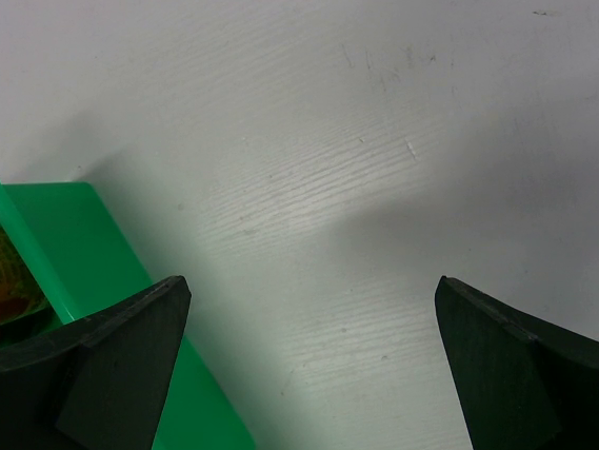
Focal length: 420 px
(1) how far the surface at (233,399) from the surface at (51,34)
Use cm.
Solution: about 28.7 centimetres
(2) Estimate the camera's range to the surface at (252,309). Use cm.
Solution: about 27.6 centimetres
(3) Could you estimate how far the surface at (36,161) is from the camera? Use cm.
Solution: about 31.1 centimetres
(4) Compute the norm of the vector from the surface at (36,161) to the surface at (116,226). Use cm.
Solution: about 8.4 centimetres
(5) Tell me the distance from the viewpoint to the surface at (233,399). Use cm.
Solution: about 29.0 centimetres
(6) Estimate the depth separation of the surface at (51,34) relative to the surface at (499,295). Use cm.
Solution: about 6.2 centimetres
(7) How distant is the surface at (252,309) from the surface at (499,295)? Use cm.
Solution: about 15.2 centimetres
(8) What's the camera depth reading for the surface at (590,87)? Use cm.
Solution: about 20.4 centimetres
